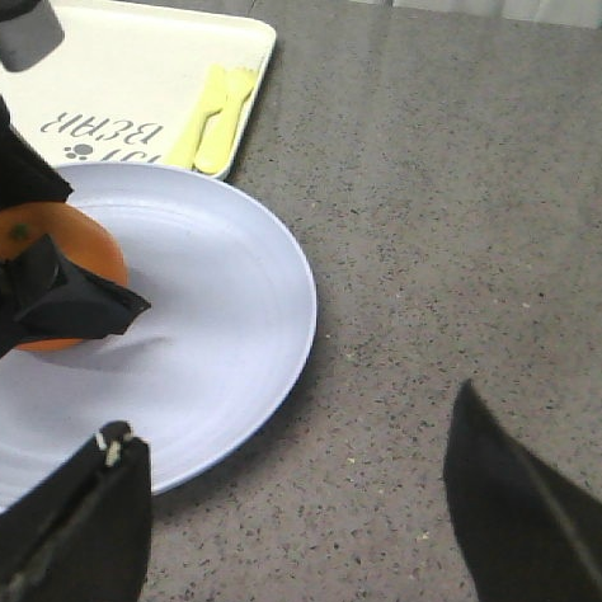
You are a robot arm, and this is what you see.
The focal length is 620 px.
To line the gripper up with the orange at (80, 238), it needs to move 10.0 cm to the left.
